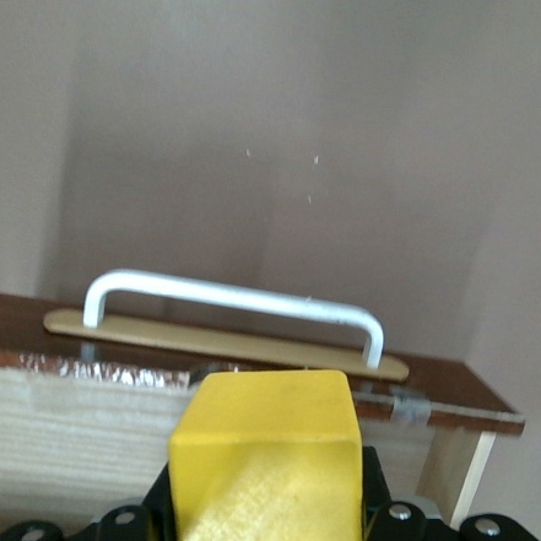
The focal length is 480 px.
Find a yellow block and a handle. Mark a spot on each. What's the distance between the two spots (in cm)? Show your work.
Yellow block: at (266, 469), depth: about 12.4 cm
Handle: at (135, 281), depth: about 25.0 cm
Difference in the image plane: about 9.6 cm
Depth difference = 25.0 - 12.4 = 12.6 cm
Total distance = sqrt(difference in the image plane^2 + depth difference^2) = sqrt(9.6^2 + 12.6^2) = 15.8 cm
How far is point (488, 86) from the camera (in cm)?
38.3
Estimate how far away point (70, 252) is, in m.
0.39
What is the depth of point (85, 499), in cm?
31.9
